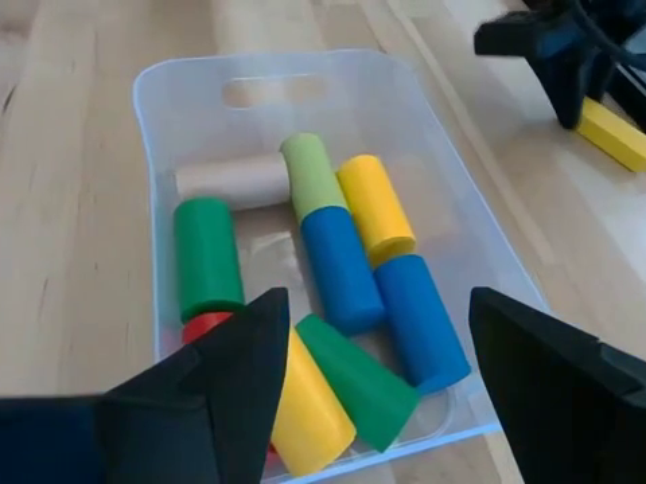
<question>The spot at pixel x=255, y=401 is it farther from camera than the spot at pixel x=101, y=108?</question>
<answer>Nope.</answer>
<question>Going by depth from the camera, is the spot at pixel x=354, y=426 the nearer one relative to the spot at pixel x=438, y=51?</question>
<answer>Yep.</answer>
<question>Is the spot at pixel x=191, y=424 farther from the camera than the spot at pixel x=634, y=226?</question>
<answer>Nope.</answer>
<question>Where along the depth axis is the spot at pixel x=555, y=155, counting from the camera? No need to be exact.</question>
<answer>33cm.</answer>
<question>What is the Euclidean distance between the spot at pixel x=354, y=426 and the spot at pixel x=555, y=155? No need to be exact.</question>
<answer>27cm.</answer>
